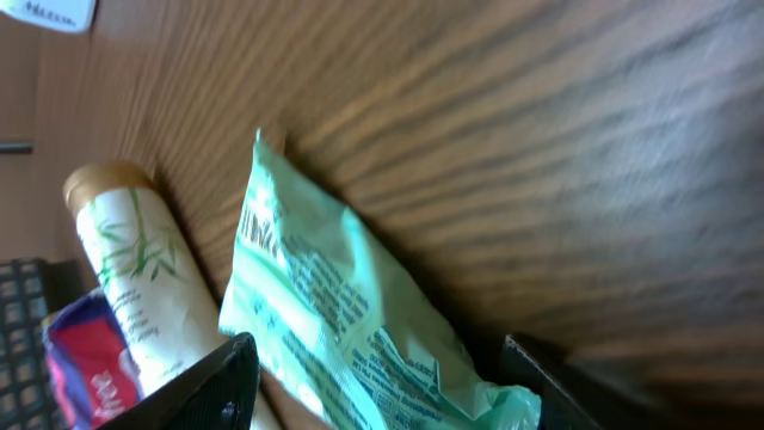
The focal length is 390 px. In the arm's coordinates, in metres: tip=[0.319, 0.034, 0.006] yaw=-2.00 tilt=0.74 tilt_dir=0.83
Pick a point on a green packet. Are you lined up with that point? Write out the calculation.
Green packet: pixel (362, 351)
Going straight down, the gripper lands at: (377, 355)
Error right in the picture ≈ -0.003 m
Error up in the picture ≈ 0.001 m
Picture right, in the arm's axes = (cos(yaw), sin(yaw)) = (cos(-2.00), sin(-2.00)) = (-0.416, -0.909)
Picture up, in the arm's axes = (-sin(yaw), cos(yaw)) = (0.909, -0.416)
Move = error right × picture right + error up × picture up = -0.003 × (-0.416, -0.909) + 0.001 × (0.909, -0.416) = (0.002, 0.002) m
Goal = tip + move = (0.319, 0.034) + (0.002, 0.002) = (0.321, 0.036) m
Length of the move = √(0.002² + 0.002²) = 0.003 m
Lined up (within 0.02 m)? 0.003 < 0.02, so yes
